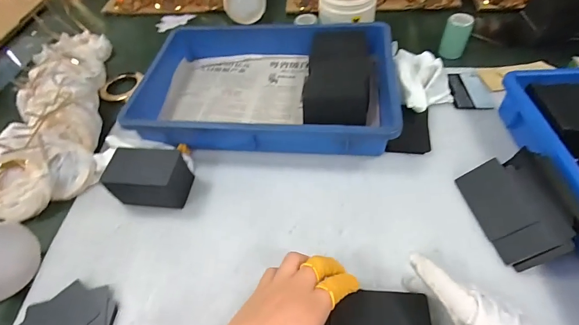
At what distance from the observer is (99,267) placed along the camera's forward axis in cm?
36.8

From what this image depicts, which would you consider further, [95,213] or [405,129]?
[405,129]

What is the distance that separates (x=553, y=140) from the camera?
0.370m

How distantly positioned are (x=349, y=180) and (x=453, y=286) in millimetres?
190

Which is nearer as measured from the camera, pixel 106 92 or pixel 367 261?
pixel 367 261

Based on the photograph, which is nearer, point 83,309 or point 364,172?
point 83,309

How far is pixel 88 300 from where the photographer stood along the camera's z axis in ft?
1.132

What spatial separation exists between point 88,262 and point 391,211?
35.6cm

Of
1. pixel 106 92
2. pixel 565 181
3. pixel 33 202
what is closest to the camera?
pixel 565 181

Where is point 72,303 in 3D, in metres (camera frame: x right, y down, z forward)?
(-0.227, 0.147, 0.344)

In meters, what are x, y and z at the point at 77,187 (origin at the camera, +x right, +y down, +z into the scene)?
(-0.280, 0.033, 0.434)

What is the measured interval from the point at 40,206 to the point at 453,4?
2.516ft

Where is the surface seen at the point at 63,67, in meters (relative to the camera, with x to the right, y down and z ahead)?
(-0.357, -0.151, 0.518)

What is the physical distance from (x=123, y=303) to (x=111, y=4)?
26.04 inches

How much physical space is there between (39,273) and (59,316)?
6.7cm

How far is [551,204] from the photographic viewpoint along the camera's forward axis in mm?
333

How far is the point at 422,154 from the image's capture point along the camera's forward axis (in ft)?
1.434

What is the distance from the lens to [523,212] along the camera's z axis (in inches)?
13.68

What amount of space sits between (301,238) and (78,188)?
0.302 m

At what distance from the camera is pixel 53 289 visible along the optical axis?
356 mm

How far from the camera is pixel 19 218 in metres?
0.403

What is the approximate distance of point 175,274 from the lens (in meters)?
0.357

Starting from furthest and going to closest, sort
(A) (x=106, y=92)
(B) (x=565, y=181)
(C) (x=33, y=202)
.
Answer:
(A) (x=106, y=92) > (C) (x=33, y=202) > (B) (x=565, y=181)
